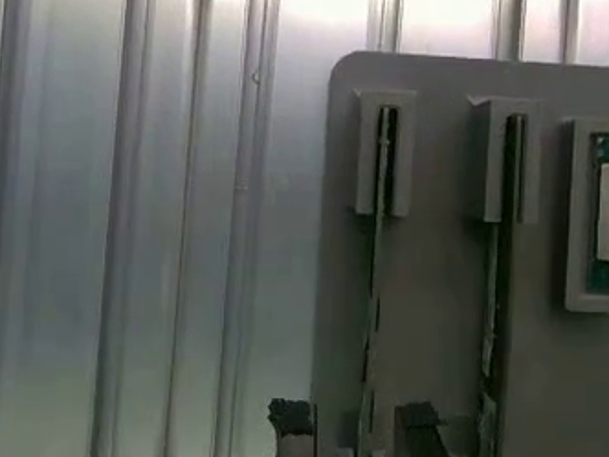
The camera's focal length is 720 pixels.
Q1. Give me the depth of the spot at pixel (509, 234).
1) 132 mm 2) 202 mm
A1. 2

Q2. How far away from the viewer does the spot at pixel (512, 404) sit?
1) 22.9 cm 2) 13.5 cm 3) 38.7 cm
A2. 1

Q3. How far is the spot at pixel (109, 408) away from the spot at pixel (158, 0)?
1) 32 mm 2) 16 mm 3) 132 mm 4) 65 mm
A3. 3

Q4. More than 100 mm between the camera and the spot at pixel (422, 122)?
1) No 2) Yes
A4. 2

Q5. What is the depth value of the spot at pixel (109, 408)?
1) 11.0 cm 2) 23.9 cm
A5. 2

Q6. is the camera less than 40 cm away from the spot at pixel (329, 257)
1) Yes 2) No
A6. 1

